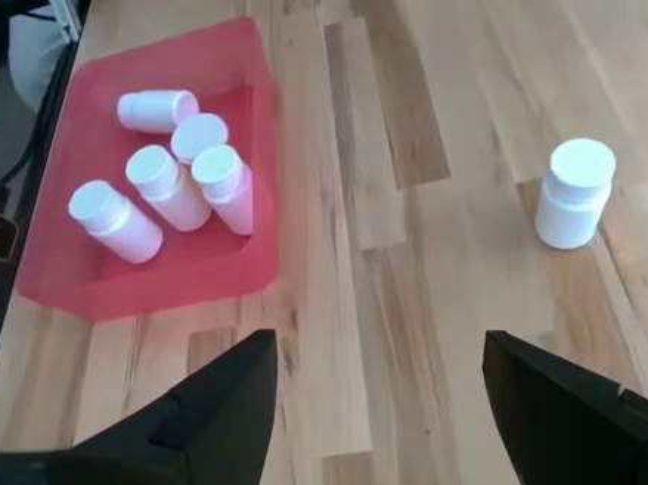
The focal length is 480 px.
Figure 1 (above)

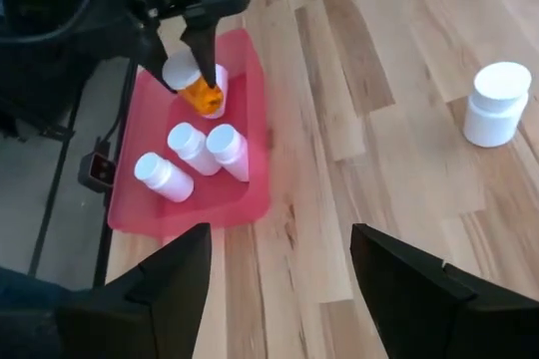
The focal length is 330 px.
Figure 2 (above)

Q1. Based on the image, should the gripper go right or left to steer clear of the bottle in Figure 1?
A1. right

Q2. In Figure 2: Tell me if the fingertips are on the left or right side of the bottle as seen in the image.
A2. right

